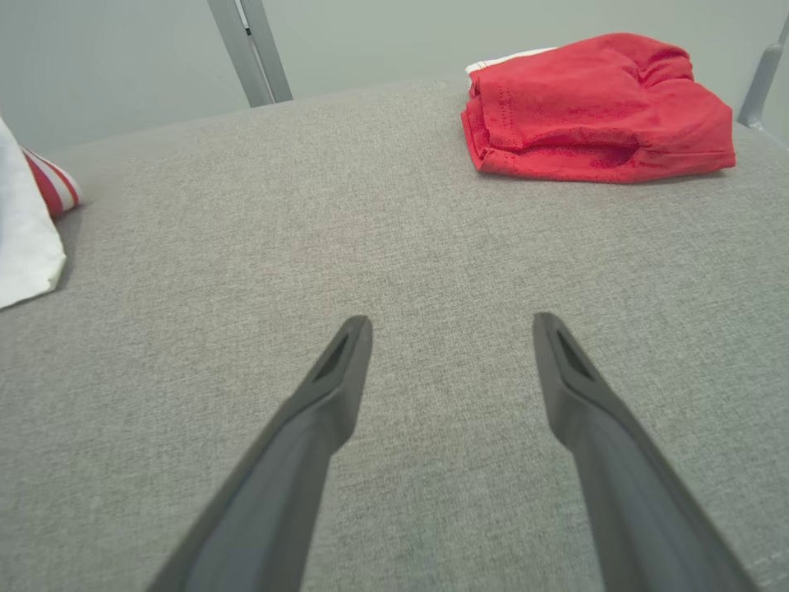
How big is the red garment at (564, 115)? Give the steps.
Actual span ≈ 16.1 cm
Edges: (465, 129), (715, 95)
Span in the image = √((715 - 465)² + (129 - 95)²) = 252 px
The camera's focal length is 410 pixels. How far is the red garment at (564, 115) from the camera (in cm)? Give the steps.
Distance from the camera = focal length × actual span / span in the image = 410 × 16.1 / 252 = 26.2 cm
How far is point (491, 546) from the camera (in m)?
0.134
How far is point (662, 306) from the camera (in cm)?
18.5
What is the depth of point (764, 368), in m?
0.163
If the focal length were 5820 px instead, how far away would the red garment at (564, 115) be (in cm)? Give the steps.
Distance from the camera = focal length × actual span / span in the image = 5820 × 16.1 / 252 = 371.8 cm
